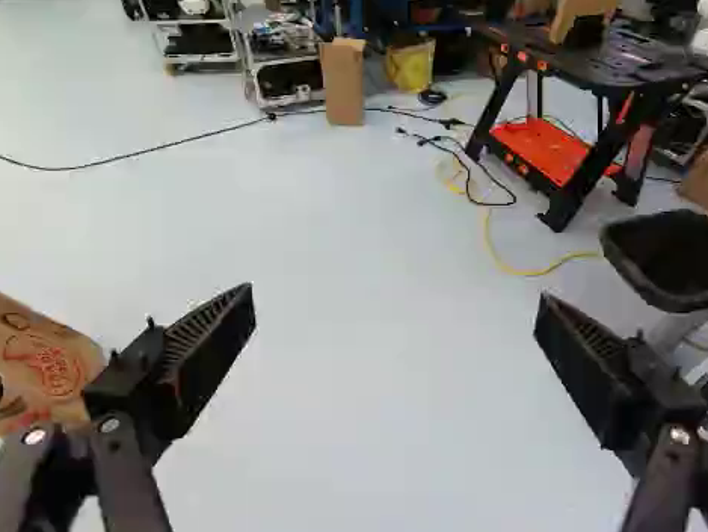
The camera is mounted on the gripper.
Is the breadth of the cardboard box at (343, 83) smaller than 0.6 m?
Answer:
Yes
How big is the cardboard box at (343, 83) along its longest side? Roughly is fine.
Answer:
Approx. 0.5 m
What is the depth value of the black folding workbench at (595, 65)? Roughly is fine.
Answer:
Approx. 1.3 m
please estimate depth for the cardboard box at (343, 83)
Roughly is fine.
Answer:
Approx. 2.2 m
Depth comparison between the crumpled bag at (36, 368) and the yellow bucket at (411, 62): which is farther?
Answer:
The yellow bucket
